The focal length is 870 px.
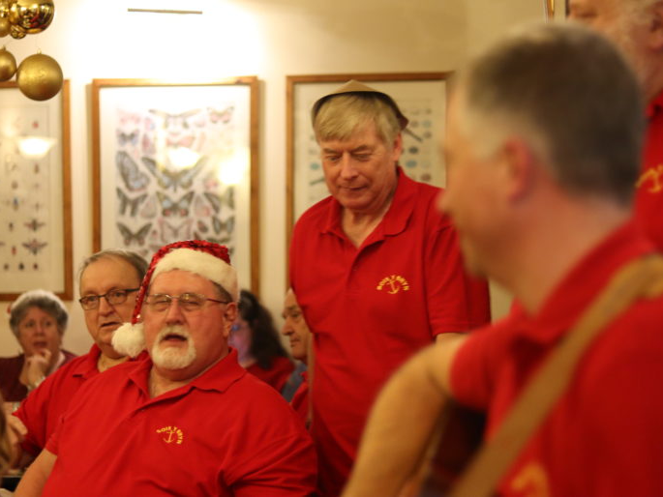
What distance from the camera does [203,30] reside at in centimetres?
468

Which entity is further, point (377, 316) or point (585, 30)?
point (377, 316)

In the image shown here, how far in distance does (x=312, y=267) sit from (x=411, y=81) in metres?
2.34

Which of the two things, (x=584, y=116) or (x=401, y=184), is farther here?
(x=401, y=184)

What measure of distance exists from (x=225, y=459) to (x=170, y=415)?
220 mm

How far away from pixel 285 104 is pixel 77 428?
2.62 metres

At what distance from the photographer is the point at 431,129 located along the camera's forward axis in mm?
4536

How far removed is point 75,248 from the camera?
476 centimetres

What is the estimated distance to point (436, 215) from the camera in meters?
2.30

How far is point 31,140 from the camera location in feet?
15.7

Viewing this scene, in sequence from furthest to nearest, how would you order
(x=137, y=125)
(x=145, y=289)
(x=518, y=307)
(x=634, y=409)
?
(x=137, y=125)
(x=145, y=289)
(x=518, y=307)
(x=634, y=409)

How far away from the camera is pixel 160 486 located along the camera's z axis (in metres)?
2.18

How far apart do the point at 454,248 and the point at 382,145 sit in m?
0.35

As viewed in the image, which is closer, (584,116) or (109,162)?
(584,116)

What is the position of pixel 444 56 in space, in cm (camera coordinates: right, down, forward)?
(59, -100, 453)

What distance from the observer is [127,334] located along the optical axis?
2619 millimetres

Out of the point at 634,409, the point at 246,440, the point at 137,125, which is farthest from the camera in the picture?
the point at 137,125

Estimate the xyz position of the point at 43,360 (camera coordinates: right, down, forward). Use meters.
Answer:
(-1.34, 0.52, 4.06)

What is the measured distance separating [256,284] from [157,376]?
7.13ft

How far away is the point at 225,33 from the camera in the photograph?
4.66 metres

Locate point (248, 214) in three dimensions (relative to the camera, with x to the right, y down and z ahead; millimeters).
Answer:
(-446, -184, 4663)

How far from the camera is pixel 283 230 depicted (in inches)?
184

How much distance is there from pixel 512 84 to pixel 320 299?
155cm
